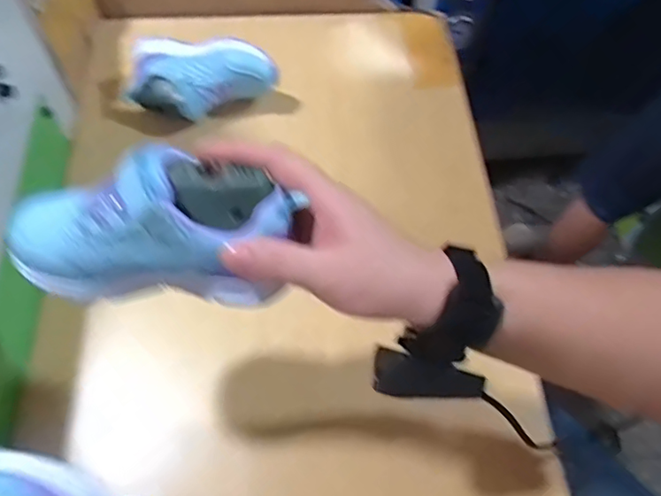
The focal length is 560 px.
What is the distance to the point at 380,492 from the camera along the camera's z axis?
18.24 inches

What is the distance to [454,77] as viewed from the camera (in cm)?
72.9

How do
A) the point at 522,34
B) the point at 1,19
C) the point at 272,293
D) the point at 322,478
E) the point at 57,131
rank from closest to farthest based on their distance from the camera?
the point at 272,293 < the point at 322,478 < the point at 1,19 < the point at 57,131 < the point at 522,34

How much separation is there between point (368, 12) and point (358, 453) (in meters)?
0.580

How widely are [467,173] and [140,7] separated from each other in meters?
0.485

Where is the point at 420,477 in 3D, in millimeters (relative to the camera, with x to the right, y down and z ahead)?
(76, 192, 469)

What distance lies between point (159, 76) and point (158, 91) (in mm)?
17

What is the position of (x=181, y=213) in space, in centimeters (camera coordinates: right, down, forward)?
(-8.2, -1.9, 31.0)

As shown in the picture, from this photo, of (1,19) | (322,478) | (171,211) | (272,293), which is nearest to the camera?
(171,211)

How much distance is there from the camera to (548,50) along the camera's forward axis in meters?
1.327

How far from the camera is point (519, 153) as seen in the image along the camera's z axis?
162.1 cm

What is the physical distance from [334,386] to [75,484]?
10.67 inches

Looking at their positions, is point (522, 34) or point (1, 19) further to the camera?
point (522, 34)

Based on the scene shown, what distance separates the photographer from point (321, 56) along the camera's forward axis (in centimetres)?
72.8

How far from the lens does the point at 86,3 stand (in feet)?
2.434

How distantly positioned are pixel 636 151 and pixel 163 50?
77.6 cm

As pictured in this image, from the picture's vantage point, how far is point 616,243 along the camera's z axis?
1431mm

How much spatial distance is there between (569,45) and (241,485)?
4.016 ft

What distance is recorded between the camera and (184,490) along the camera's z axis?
46.7cm

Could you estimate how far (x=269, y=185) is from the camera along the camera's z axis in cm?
31.8

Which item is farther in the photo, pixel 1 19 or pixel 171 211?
pixel 1 19

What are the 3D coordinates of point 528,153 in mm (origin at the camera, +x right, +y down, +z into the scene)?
(568, -270, 1601)

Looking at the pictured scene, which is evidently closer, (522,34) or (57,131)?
(57,131)
